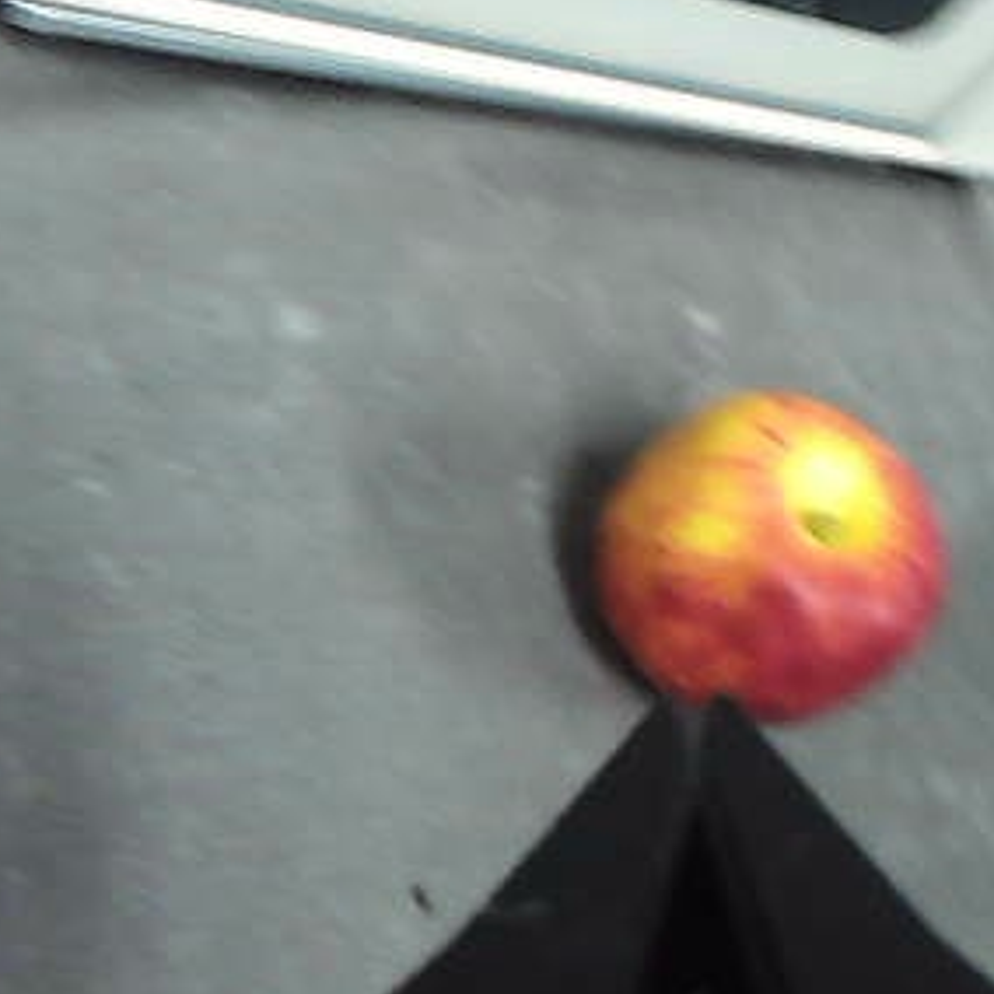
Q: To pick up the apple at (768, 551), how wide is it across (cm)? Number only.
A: 7.5
